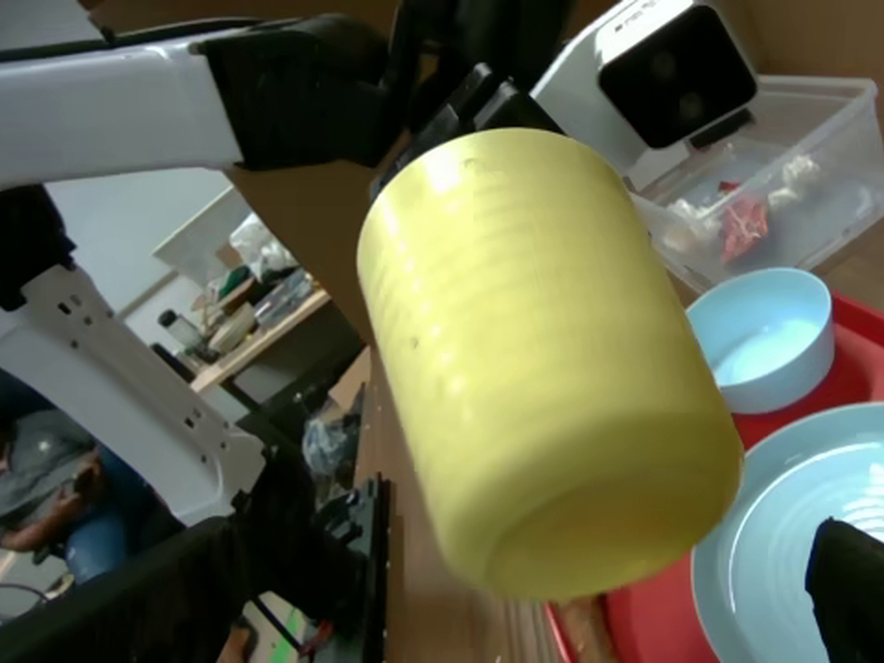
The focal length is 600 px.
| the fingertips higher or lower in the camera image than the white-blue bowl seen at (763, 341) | lower |
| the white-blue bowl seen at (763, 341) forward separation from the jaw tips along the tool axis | 35 centimetres |
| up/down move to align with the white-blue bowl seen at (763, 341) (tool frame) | 13 centimetres down |
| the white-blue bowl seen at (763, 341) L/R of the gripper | right |
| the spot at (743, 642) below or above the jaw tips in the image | below |
